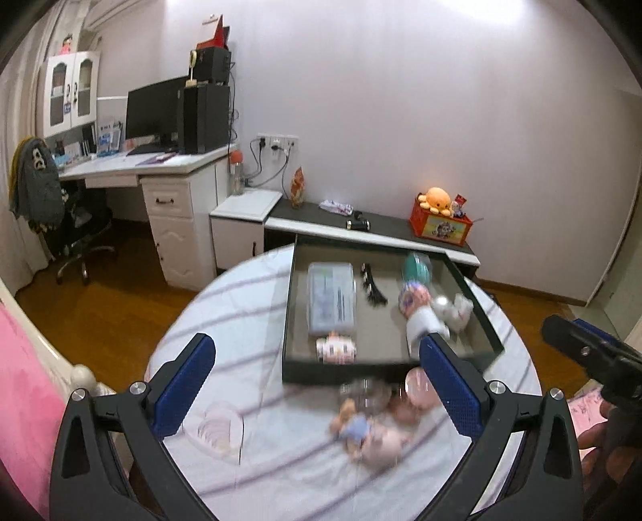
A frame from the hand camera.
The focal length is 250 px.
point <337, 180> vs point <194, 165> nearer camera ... point <194, 165>
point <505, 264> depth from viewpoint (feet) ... 4.9
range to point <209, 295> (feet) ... 1.1
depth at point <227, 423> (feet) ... 0.6
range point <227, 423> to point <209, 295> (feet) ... 0.6
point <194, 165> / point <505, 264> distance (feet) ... 7.0
